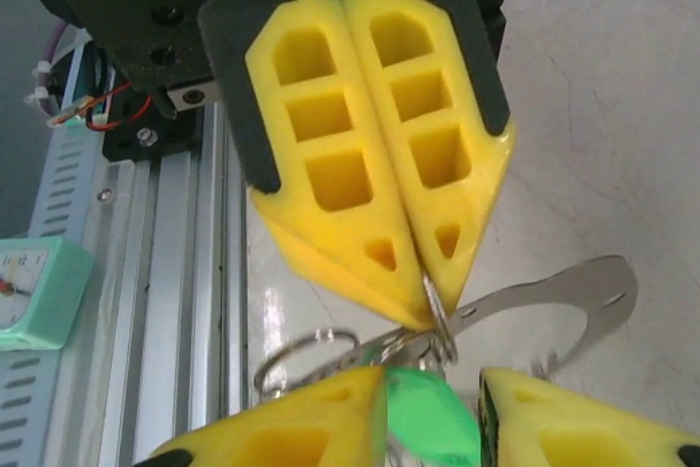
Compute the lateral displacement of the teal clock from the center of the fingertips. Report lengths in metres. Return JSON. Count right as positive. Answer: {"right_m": -0.221}
